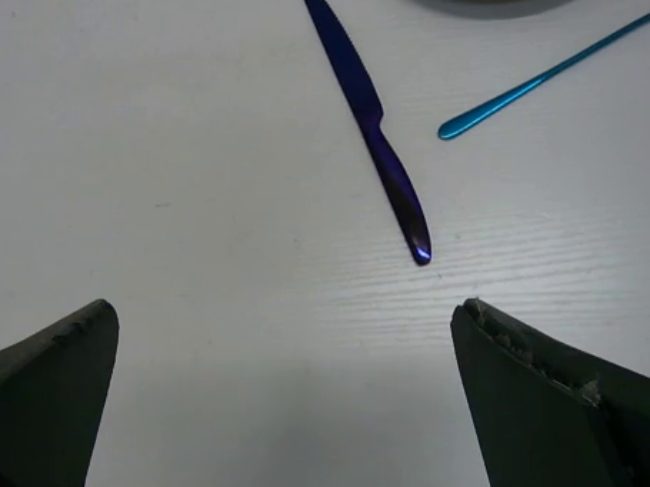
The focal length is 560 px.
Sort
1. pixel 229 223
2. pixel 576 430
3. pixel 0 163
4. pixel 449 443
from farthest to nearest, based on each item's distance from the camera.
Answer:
pixel 0 163, pixel 229 223, pixel 449 443, pixel 576 430

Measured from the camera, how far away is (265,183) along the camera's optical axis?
14.37 inches

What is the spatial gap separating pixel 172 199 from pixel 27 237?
11.0 cm

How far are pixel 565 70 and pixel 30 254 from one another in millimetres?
374

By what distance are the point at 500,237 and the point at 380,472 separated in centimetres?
15.5

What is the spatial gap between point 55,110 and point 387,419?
0.31 metres

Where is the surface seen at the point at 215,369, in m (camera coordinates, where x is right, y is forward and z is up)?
(-0.070, 0.353, -0.079)

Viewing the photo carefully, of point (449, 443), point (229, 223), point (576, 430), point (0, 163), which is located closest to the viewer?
point (576, 430)

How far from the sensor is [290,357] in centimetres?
34.8

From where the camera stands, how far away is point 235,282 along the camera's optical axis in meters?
0.36

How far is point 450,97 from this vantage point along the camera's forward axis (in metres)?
0.36

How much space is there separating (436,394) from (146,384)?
0.593 ft

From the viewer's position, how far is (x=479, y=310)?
13.6cm

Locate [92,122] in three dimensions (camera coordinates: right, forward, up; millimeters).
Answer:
(-166, 388, 87)

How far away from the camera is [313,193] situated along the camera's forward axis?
14.18 inches

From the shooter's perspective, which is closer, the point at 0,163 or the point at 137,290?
the point at 137,290

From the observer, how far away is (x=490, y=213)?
1.131ft

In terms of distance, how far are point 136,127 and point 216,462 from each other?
22.8 centimetres

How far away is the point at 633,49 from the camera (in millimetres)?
348

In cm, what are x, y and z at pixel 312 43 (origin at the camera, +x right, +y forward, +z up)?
(-0.9, 37.5, 13.5)

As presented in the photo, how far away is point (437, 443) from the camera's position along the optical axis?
0.33m

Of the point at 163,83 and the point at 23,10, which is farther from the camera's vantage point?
the point at 23,10

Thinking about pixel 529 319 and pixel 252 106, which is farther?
pixel 252 106
